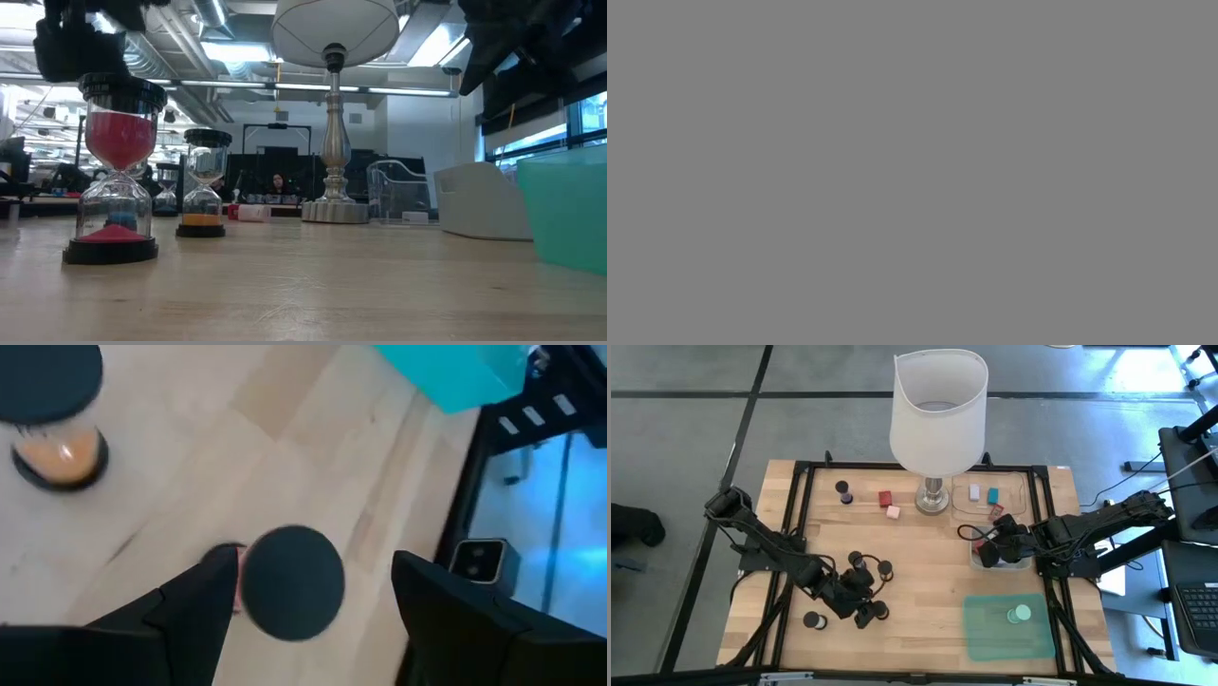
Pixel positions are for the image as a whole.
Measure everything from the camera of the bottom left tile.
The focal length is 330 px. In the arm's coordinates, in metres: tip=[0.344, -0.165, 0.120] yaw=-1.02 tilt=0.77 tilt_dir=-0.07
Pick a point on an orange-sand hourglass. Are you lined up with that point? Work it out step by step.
Orange-sand hourglass: at (57, 456)
Spot straight below the gripper: (280, 567)
Error right in the image ≈ -0.088 m
Error up in the image ≈ 0.058 m
Image right, in the arm's axes = (cos(yaw), sin(yaw)) = (cos(-1.02), sin(-1.02)) = (0.523, -0.852)
Image up, in the arm's axes = (-sin(yaw), cos(yaw)) = (0.852, 0.523)
Move = error right × image right + error up × image up = -0.088 × (0.523, -0.852) + 0.058 × (0.852, 0.523) = (0.003, 0.105) m
Goal = tip + move = (0.344, -0.165) + (0.003, 0.105) = (0.347, -0.060) m
Length of the move = √(0.003² + 0.105²) = 0.105 m
Lined up (within 0.02 m)? 0.105 ≥ 0.02, so no
